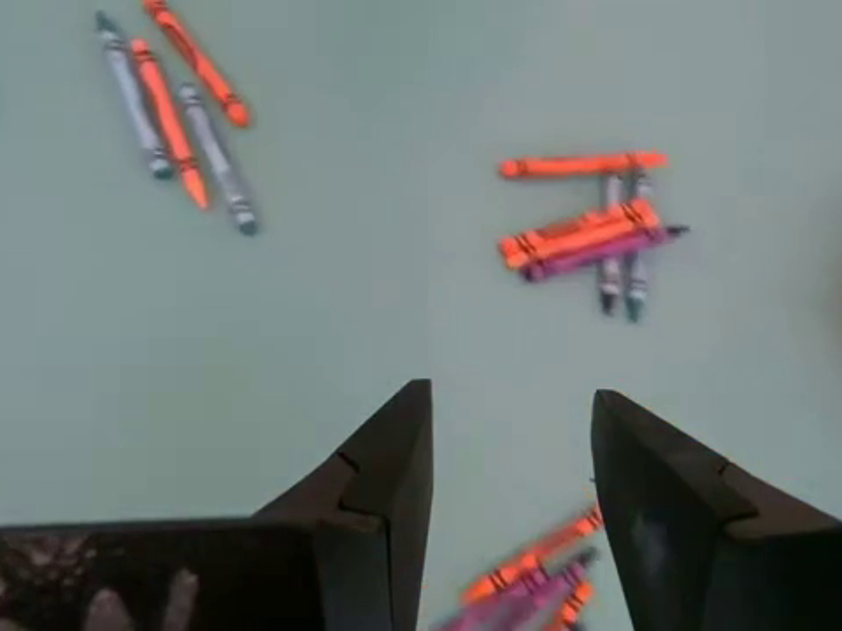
Prompt: Imagine a barrier running down the right edge of the frame. Which would be nearer to it sideways, the purple crayon at pixel [558, 265] or the orange-red crayon at pixel [142, 53]?
Response: The purple crayon.

Prompt: If the image were flipped horizontally, which would be further left, the orange-red crayon at pixel [142, 53] or the orange crayon at pixel [614, 163]?
Response: The orange crayon.

Prompt: After a pan to centre the orange crayon at pixel [614, 163] that goes twice as far as needed, on which side of centre does the orange crayon at pixel [614, 163] end up, left or right?
Response: Left.

